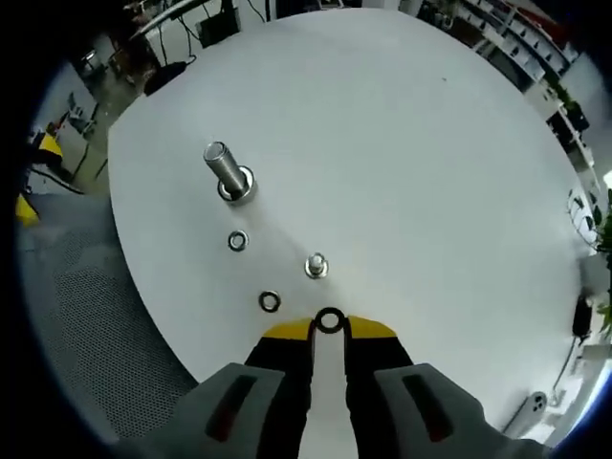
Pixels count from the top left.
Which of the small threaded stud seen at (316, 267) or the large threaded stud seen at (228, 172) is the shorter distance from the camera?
the large threaded stud

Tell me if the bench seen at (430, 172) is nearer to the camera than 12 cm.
no

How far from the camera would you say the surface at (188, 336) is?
14.7 cm

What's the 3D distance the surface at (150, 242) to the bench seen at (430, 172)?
32.7 cm

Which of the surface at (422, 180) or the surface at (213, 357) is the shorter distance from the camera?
the surface at (213, 357)

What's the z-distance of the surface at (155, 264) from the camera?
16.3 cm

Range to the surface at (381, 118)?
21.6 cm

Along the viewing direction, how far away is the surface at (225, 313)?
15.6 cm

